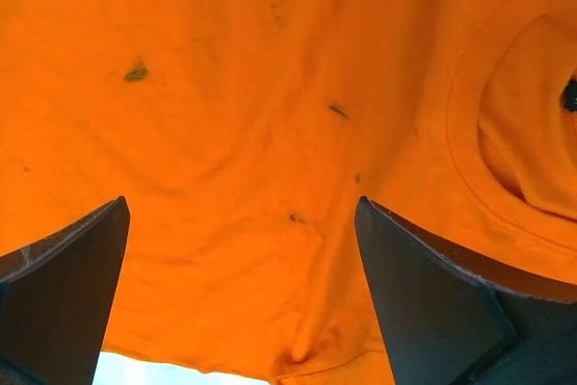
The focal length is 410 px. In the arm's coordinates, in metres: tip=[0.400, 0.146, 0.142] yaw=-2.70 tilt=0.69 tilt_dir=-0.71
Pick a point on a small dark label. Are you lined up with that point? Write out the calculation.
Small dark label: pixel (572, 95)
Going straight down, the gripper lands at: (302, 140)
Error right in the image ≈ 0.143 m
Error up in the image ≈ 0.034 m
Image right, in the arm's axes = (cos(yaw), sin(yaw)) = (cos(-2.70), sin(-2.70)) = (-0.904, -0.427)
Image up, in the arm's axes = (-sin(yaw), cos(yaw)) = (0.427, -0.904)
Move = error right × image right + error up × image up = 0.143 × (-0.904, -0.427) + 0.034 × (0.427, -0.904) = (-0.115, -0.092) m
Goal = tip + move = (0.400, 0.146) + (-0.115, -0.092) = (0.285, 0.054) m
Distance to move = √((-0.115)² + (-0.092)²) = 0.147 m
Lined up (within 0.02 m)? 0.147 ≥ 0.02, so no
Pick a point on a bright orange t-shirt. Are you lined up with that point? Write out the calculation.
Bright orange t-shirt: pixel (241, 69)
Going straight down, the gripper lands at: (302, 140)
Error right in the image ≈ -0.041 m
Error up in the image ≈ 0.045 m
Image right, in the arm's axes = (cos(yaw), sin(yaw)) = (cos(-2.70), sin(-2.70)) = (-0.904, -0.427)
Image up, in the arm's axes = (-sin(yaw), cos(yaw)) = (0.427, -0.904)
Move = error right × image right + error up × image up = -0.041 × (-0.904, -0.427) + 0.045 × (0.427, -0.904) = (0.056, -0.023) m
Goal = tip + move = (0.400, 0.146) + (0.056, -0.023) = (0.456, 0.123) m
Distance to move = √(0.056² + (-0.023)²) = 0.061 m
Lined up (within 0.02 m)? 0.061 ≥ 0.02, so no
